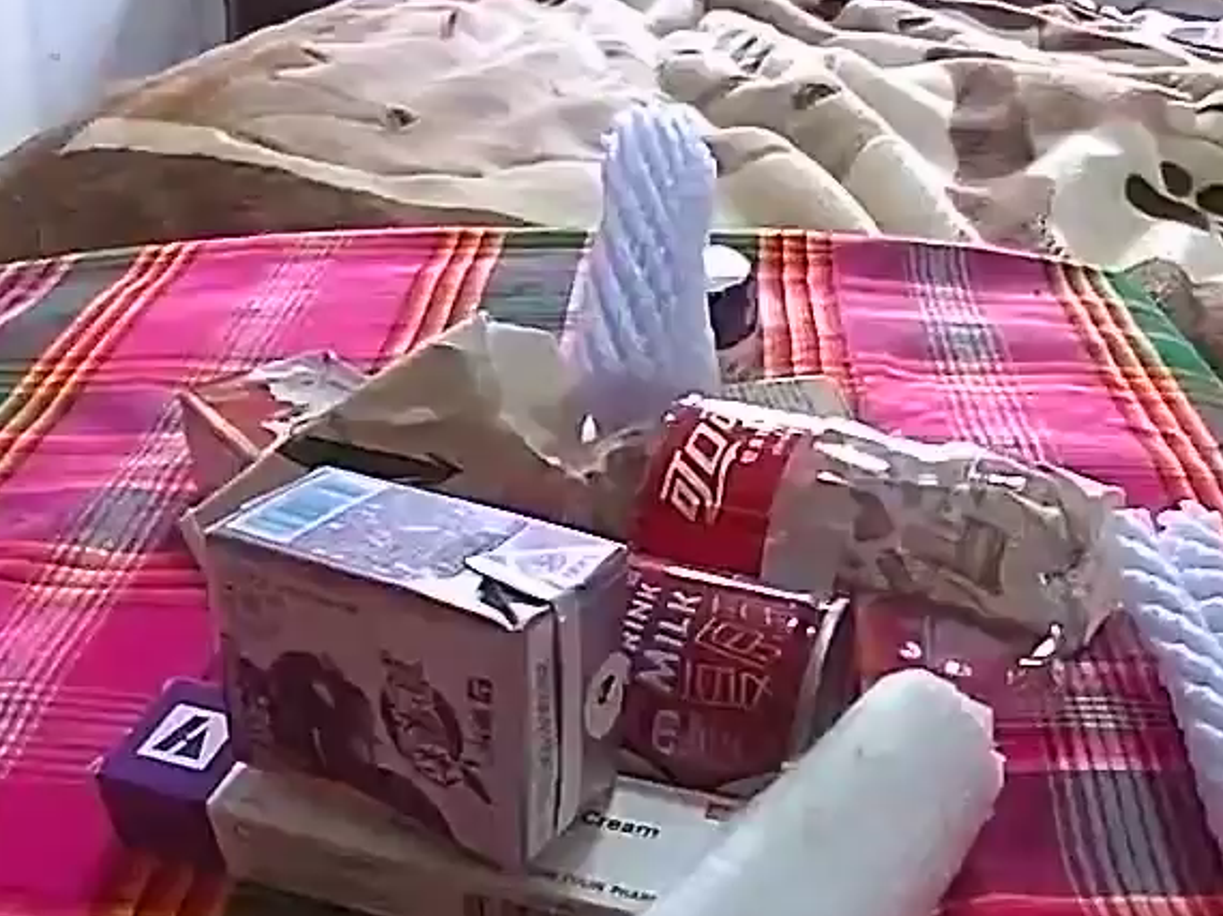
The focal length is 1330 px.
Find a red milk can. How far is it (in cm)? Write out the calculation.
Location: (730, 678)
Edge pixels: (715, 790), (748, 583)
Apparent size = √((748 - 715)² + (790 - 583)²) = 210 px
Actual size ≈ 4.1 cm
Depth = focal length · actual size / apparent size = 1330 · 4.1 / 210 = 26.0 cm
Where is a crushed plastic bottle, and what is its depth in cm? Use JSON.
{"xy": [870, 528], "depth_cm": 29.5}
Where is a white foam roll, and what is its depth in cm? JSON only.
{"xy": [816, 912], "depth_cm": 21.4}
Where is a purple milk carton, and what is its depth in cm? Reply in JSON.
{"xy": [404, 678], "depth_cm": 21.8}
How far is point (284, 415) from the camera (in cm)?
34.8
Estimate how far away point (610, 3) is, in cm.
137.8
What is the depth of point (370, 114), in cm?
84.1
